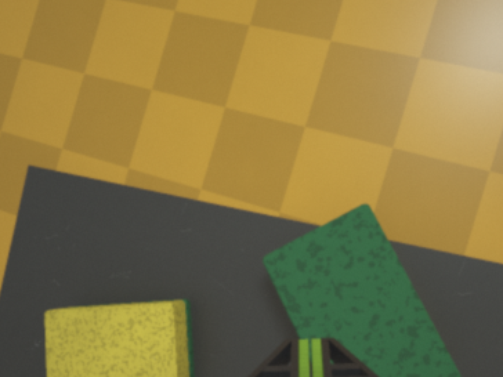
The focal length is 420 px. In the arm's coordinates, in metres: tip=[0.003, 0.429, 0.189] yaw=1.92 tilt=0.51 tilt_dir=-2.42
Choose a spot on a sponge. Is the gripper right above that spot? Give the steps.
Sponge: pixel (362, 303)
Going straight down, the gripper lands at: (350, 303)
Gap right in the picture ≈ 0.006 m
Gap up in the picture ≈ 0.000 m
Picture right, in the arm's axes = (cos(yaw), sin(yaw)) = (cos(1.92), sin(1.92)) = (-0.342, 0.940)
Picture up, in the arm's axes = (-sin(yaw), cos(yaw)) = (-0.940, -0.342)
Move = gap right × picture right + gap up × picture up = 0.006 × (-0.342, 0.940) + 0.000 × (-0.940, -0.342) = (-0.002, 0.006) m
Target = tip + move = (0.003, 0.429) + (-0.002, 0.006) = (0.001, 0.435) m
Length of the move = √((-0.002)² + 0.006²) = 0.006 m
Lined up (within 0.02 m)? 0.006 < 0.02, so yes
